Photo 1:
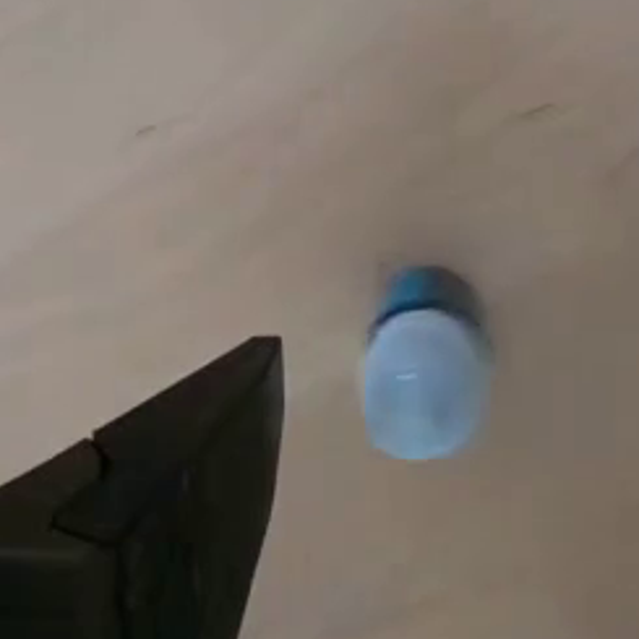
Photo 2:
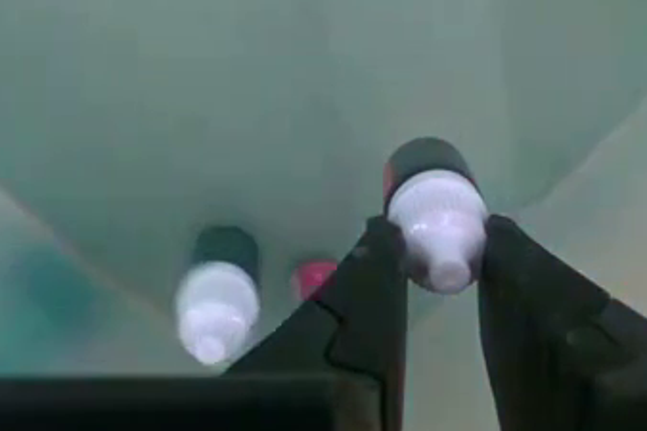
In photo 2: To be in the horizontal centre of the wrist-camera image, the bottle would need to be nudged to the right.
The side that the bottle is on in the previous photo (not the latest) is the right.
